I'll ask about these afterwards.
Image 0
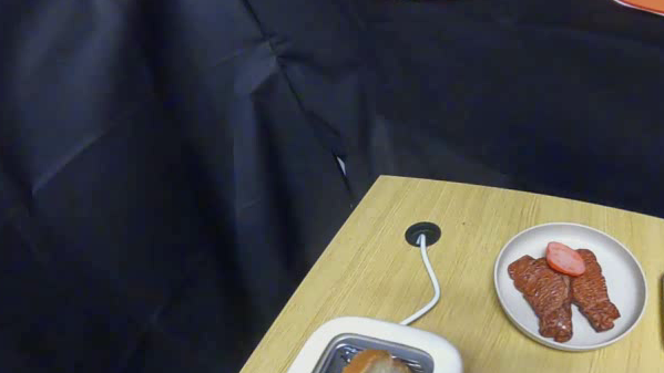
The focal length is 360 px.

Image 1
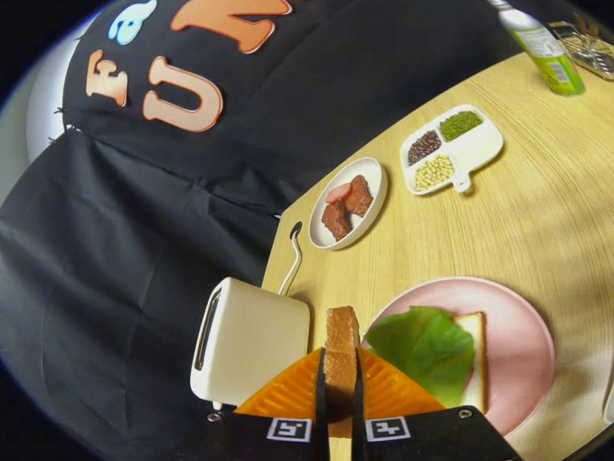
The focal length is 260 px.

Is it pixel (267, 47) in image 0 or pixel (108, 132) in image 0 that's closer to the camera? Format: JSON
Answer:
{"value": "pixel (108, 132) in image 0"}
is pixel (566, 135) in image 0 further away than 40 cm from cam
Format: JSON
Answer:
{"value": true}
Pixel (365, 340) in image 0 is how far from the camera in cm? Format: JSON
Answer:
{"value_cm": 24.2}
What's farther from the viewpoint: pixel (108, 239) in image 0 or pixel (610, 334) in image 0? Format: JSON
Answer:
{"value": "pixel (108, 239) in image 0"}
